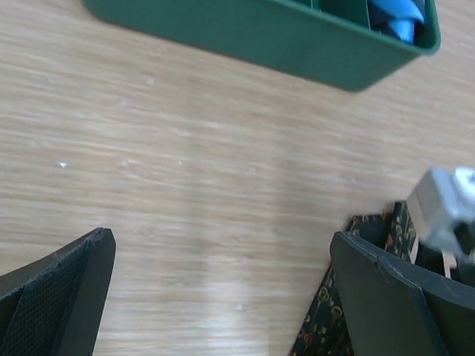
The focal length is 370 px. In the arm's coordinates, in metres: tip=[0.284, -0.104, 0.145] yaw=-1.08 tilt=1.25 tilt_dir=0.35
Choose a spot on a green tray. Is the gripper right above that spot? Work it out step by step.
Green tray: at (296, 21)
Spot straight below the gripper: (156, 280)
Offset right in the image ≈ 0.081 m
Offset up in the image ≈ 0.190 m
Image right, in the arm's axes = (cos(yaw), sin(yaw)) = (cos(-1.08), sin(-1.08)) = (0.471, -0.882)
Image up, in the arm's axes = (-sin(yaw), cos(yaw)) = (0.882, 0.471)
Move = offset right × image right + offset up × image up = 0.081 × (0.471, -0.882) + 0.190 × (0.882, 0.471) = (0.206, 0.018) m
New position = tip + move = (0.284, -0.104) + (0.206, 0.018) = (0.490, -0.086) m
Length of the move = √(0.206² + 0.018²) = 0.207 m
Lined up (within 0.02 m)? 0.207 ≥ 0.02, so no
